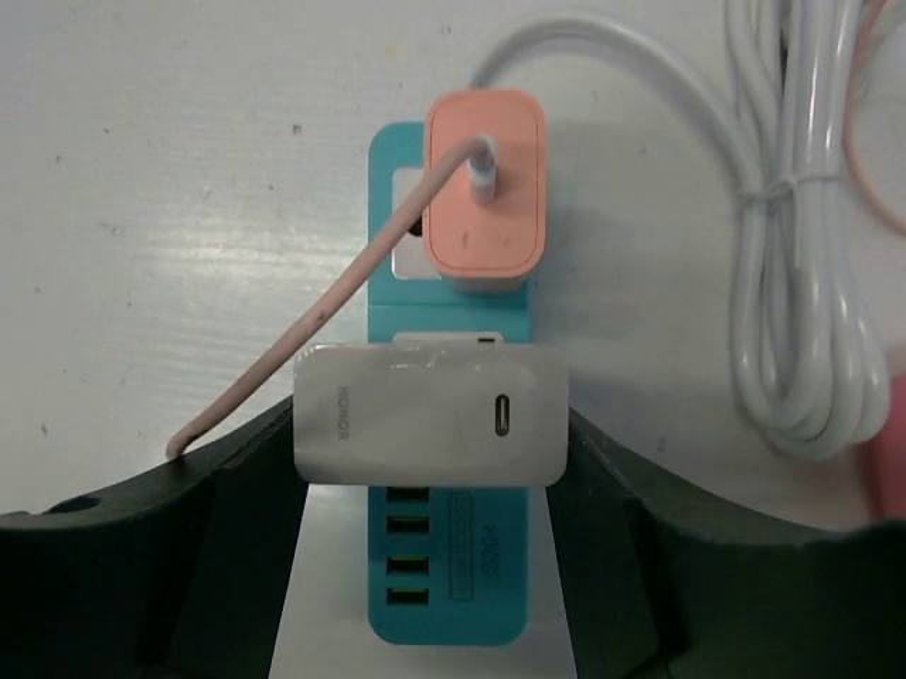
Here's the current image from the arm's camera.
Prompt: Align with the plug located at (x=483, y=225): left or right?
Response: right

Prompt: Robot, how far forward along the tool axis is the plug located at (x=483, y=225) from your fingertips, in metres? Number only.
Response: 0.018

Prompt: What is the lateral distance, with direction, from the gripper tips to the white charger located at (x=442, y=413), in metres?
Response: 0.004 to the right

